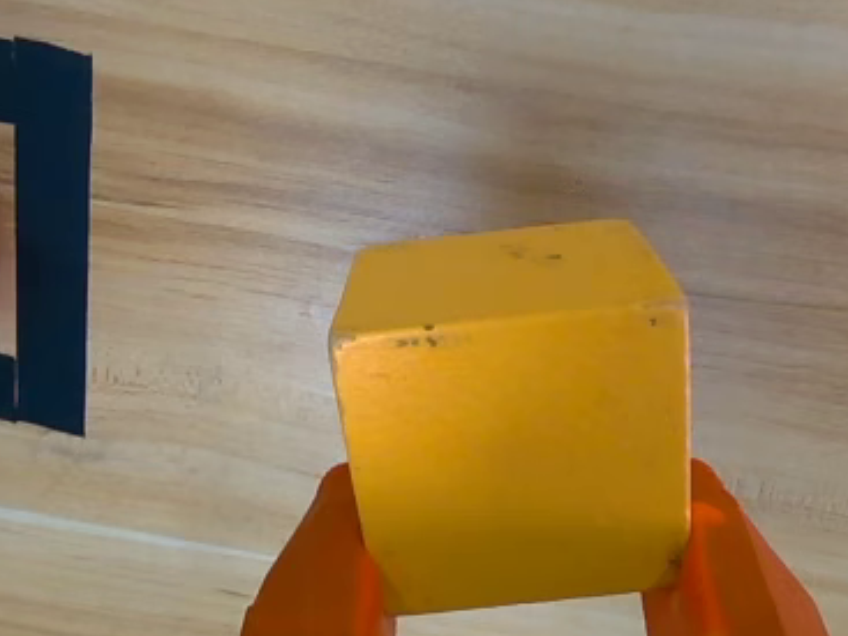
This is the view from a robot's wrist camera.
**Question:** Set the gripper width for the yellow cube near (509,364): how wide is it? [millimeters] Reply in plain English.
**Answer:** The true width of the yellow cube near (509,364) is 43 millimeters.

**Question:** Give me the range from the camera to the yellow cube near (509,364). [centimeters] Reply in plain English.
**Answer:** From the lens, the yellow cube near (509,364) is about 11.1 centimeters away.

